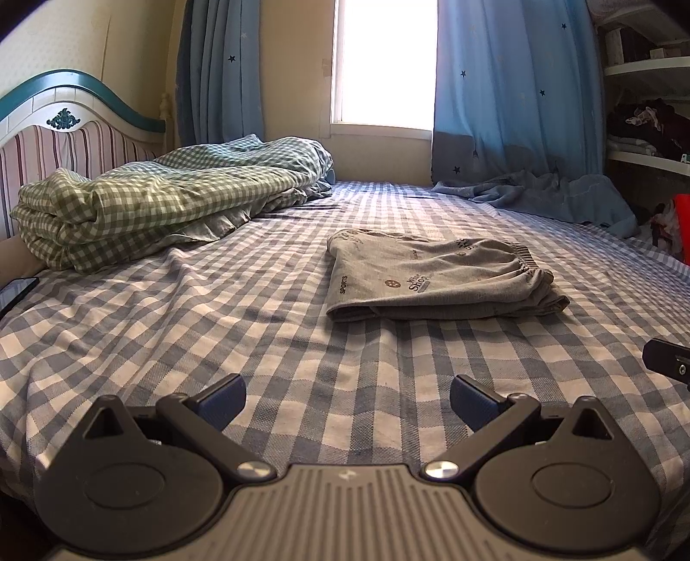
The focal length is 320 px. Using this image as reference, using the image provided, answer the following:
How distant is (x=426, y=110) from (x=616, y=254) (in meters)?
1.087

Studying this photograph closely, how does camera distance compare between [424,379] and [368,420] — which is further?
[424,379]

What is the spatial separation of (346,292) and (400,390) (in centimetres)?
11.9

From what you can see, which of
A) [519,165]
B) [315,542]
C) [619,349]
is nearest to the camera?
[315,542]

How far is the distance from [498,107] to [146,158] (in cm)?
167.7

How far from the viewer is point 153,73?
107.4cm

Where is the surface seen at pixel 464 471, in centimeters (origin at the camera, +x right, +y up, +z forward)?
(2.5, -3.7, 5.9)

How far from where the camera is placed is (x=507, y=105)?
120.8 cm

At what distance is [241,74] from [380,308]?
1442 mm

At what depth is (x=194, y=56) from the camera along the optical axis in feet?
3.451

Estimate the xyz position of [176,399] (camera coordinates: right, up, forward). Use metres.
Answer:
(-0.055, -0.032, 0.088)

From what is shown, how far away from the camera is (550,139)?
1.248m

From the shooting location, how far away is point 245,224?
25.32 inches

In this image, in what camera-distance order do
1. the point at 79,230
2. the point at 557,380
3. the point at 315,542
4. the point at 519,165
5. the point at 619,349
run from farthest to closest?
the point at 519,165
the point at 79,230
the point at 619,349
the point at 557,380
the point at 315,542

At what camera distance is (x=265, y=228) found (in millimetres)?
624

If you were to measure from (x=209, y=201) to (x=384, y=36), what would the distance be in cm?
132.6

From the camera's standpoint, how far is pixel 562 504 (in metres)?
0.041

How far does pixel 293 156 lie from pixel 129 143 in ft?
2.747

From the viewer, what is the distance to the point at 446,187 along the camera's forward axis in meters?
1.216

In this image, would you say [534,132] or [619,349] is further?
[534,132]

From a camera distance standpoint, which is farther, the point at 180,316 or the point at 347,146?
the point at 347,146

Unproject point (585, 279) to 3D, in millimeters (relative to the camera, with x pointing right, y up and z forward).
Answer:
(419, 35, 455)

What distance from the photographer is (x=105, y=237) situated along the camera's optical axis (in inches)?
14.67
